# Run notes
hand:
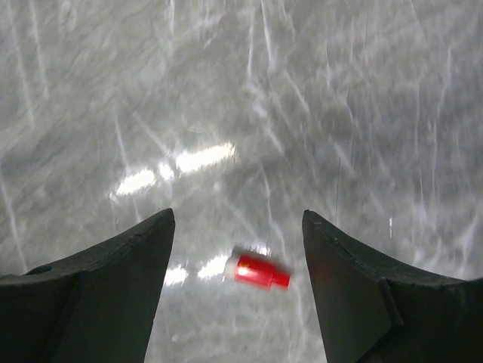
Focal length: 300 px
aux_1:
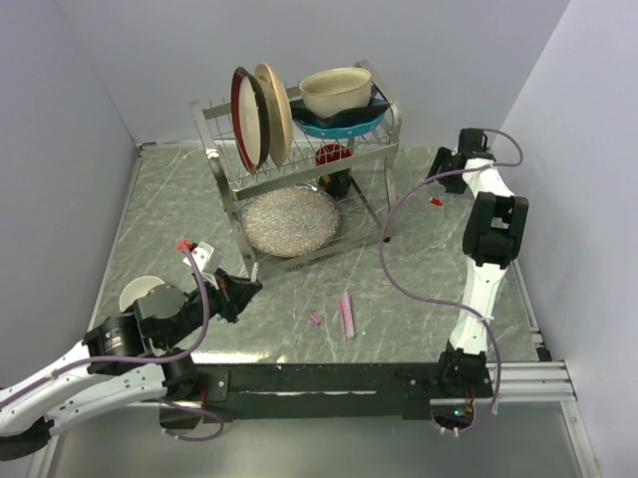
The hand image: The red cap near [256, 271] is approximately 1.7 cm in width.
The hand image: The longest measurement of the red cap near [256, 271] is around 4.2 cm.
